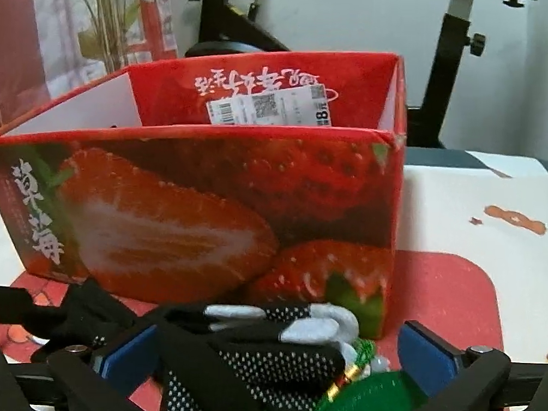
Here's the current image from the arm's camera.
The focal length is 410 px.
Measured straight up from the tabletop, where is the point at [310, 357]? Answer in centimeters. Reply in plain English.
It's 3.6 centimeters up.
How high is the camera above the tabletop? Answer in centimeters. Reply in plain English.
The camera is at 17.9 centimeters.
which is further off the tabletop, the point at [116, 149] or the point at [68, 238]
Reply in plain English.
It's the point at [116, 149].
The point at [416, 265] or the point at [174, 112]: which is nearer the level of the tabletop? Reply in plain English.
It's the point at [416, 265].
